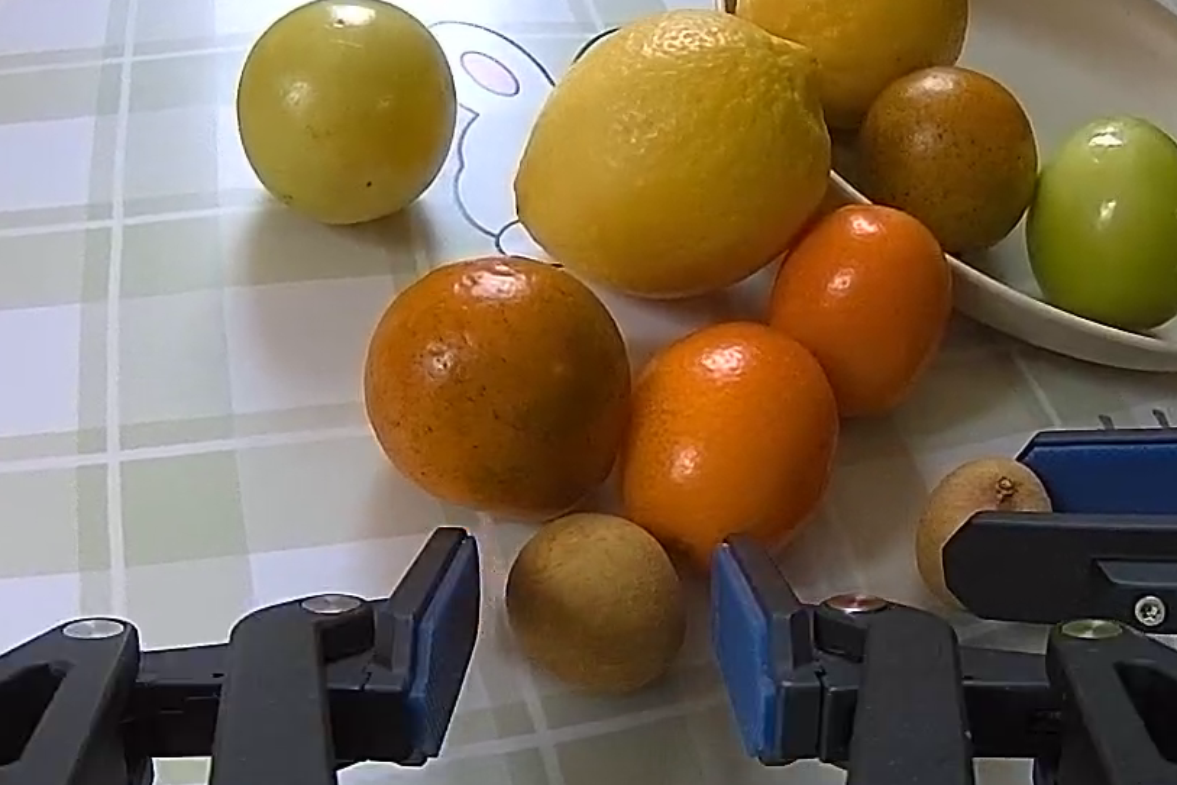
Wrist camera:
Of the plate and the lemon near 671,168, which one is farther from the camera?
Farther: the plate
22 mm of clearance, enough for the lemon near 671,168?
nope
